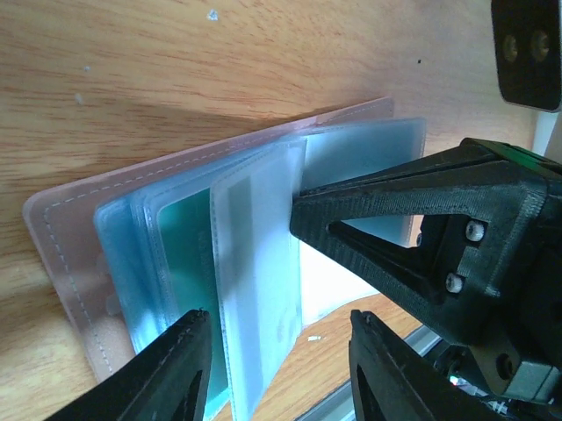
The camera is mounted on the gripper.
(1) Say which is nearer to the lens: the point at x=552, y=172 or the point at x=415, y=117. Format: JSON
Solution: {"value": "point at x=552, y=172"}
(2) How far away does the point at x=72, y=284 sit from the point where this was shot in inches? Format: JSON
Solution: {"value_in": 3.7}
(3) Measure the straight-line distance from the point at x=552, y=172 to the point at x=449, y=165. (Unit: inches) Format: JSON
Solution: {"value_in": 1.2}
(4) How far do you reckon the point at x=83, y=156 is from the point at x=29, y=160 in inches? Format: JSON
Solution: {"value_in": 0.4}
(5) How much deeper does the point at x=449, y=165 sit in the image than the point at x=83, y=156 in inches? Format: JSON
Solution: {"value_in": 1.6}
